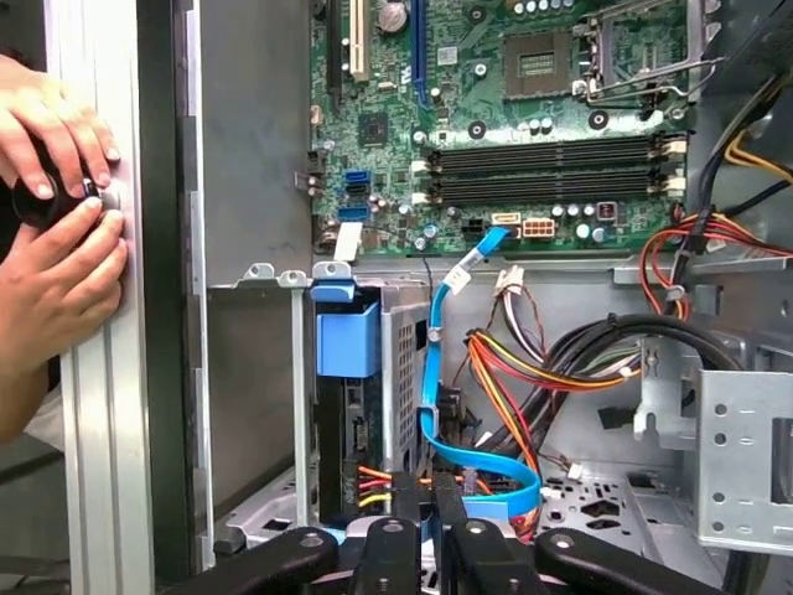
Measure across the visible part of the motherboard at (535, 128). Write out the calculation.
Physical span ≈ 24.3 cm
Edge pixels: (311, 128), (685, 128)
Apparent span = 685 − 311 = 374 px
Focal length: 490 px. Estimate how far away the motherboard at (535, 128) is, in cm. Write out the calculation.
Distance from the camera = focal length × physical span / apparent span = 490 × 24.3 / 374 = 31.8 cm
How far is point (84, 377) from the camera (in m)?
0.446
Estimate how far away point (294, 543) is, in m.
0.103
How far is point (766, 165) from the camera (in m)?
0.235
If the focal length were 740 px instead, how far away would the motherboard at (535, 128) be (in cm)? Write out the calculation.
Distance from the camera = focal length × physical span / apparent span = 740 × 24.3 / 374 = 48.1 cm
